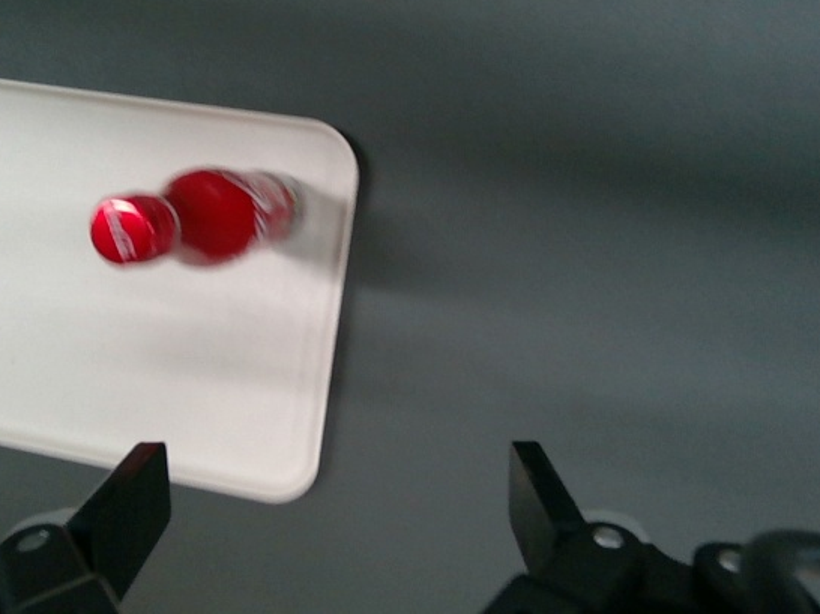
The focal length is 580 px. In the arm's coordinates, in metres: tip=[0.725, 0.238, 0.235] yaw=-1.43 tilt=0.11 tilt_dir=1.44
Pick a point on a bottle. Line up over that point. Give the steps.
Bottle: pixel (214, 215)
Spot straight below the gripper: (393, 297)
Gap right in the picture ≈ -0.071 m
Gap up in the picture ≈ 0.062 m
Picture right, in the arm's axes = (cos(yaw), sin(yaw)) = (cos(-1.43), sin(-1.43)) = (0.140, -0.990)
Picture up, in the arm's axes = (-sin(yaw), cos(yaw)) = (0.990, 0.140)
Move = gap right × picture right + gap up × picture up = -0.071 × (0.140, -0.990) + 0.062 × (0.990, 0.140) = (0.051, 0.079) m
Target = tip + move = (0.725, 0.238) + (0.051, 0.079) = (0.776, 0.317) m
Distance to move = √(0.051² + 0.079²) = 0.094 m
Already lined up (within 0.02 m)? 0.094 ≥ 0.02, so no
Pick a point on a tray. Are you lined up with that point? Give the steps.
Tray: pixel (26, 344)
Spot straight below the gripper: (393, 297)
Gap right in the picture ≈ -0.272 m
Gap up in the picture ≈ -0.034 m
Picture right, in the arm's axes = (cos(yaw), sin(yaw)) = (cos(-1.43), sin(-1.43)) = (0.140, -0.990)
Picture up, in the arm's axes = (-sin(yaw), cos(yaw)) = (0.990, 0.140)
Move = gap right × picture right + gap up × picture up = -0.272 × (0.140, -0.990) + (-0.034) × (0.990, 0.140) = (-0.072, 0.265) m
Target = tip + move = (0.725, 0.238) + (-0.072, 0.265) = (0.653, 0.503) m
Distance to move = √((-0.072)² + 0.265²) = 0.275 m
Lined up (within 0.02 m)? 0.275 ≥ 0.02, so no
